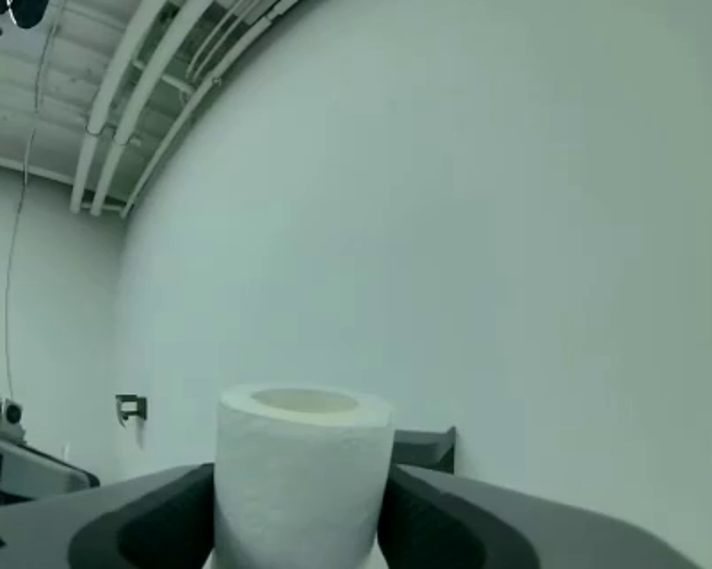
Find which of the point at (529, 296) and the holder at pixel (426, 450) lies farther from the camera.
point at (529, 296)

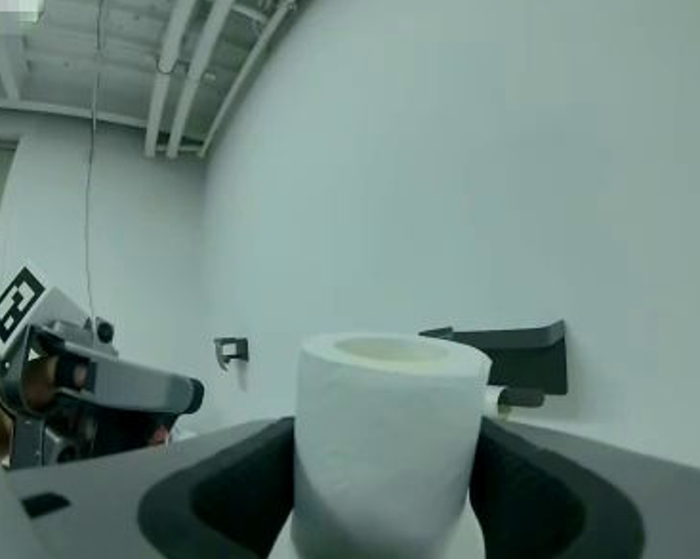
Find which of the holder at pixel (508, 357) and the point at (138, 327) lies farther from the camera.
point at (138, 327)

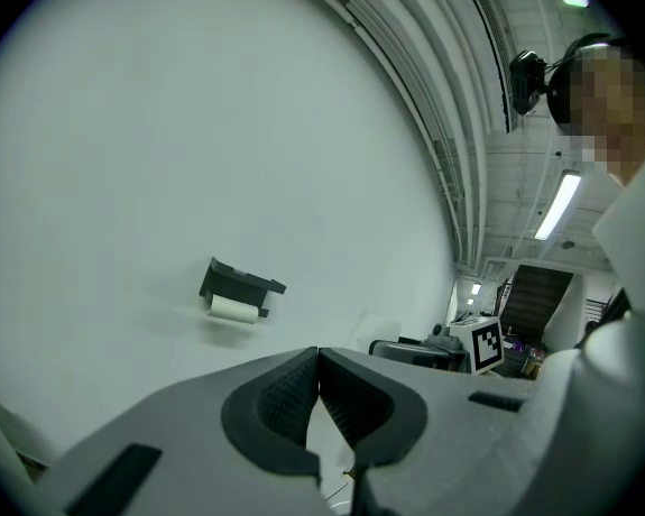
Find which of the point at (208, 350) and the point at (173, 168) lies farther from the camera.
point at (208, 350)

